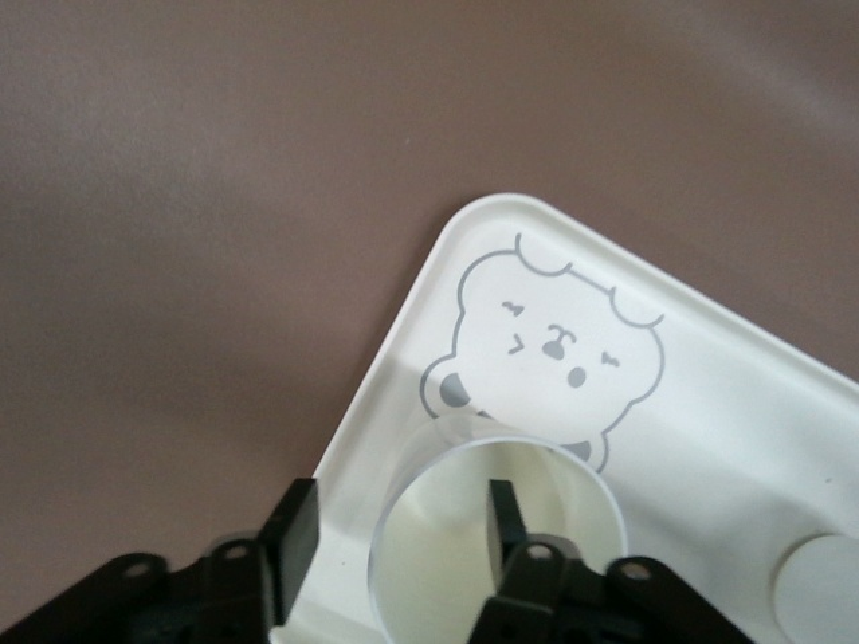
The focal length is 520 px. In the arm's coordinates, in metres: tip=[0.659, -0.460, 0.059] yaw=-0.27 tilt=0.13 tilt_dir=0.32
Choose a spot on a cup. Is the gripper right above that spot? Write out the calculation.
Cup: at (431, 573)
Where the gripper would land: (395, 478)
Error right in the image ≈ 0.013 m
Error up in the image ≈ -0.033 m
Image right, in the arm's axes = (cos(yaw), sin(yaw)) = (cos(-0.27), sin(-0.27)) = (0.964, -0.267)
Image up, in the arm's axes = (-sin(yaw), cos(yaw)) = (0.267, 0.964)
Move = error right × image right + error up × image up = 0.013 × (0.964, -0.267) + (-0.033) × (0.267, 0.964) = (0.004, -0.035) m
New position = tip + move = (0.659, -0.460) + (0.004, -0.035) = (0.663, -0.495) m
Distance to move = √(0.004² + (-0.035)²) = 0.035 m
Lined up (within 0.02 m)? 0.035 ≥ 0.02, so no
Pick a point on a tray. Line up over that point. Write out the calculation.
Tray: at (532, 325)
Where the gripper would land: (395, 478)
Error right in the image ≈ 0.063 m
Error up in the image ≈ 0.062 m
Image right, in the arm's axes = (cos(yaw), sin(yaw)) = (cos(-0.27), sin(-0.27)) = (0.964, -0.267)
Image up, in the arm's axes = (-sin(yaw), cos(yaw)) = (0.267, 0.964)
Move = error right × image right + error up × image up = 0.063 × (0.964, -0.267) + 0.062 × (0.267, 0.964) = (0.077, 0.043) m
New position = tip + move = (0.659, -0.460) + (0.077, 0.043) = (0.736, -0.417) m
Distance to move = √(0.077² + 0.043²) = 0.088 m
Lined up before moving (within 0.02 m)? 0.088 ≥ 0.02, so no
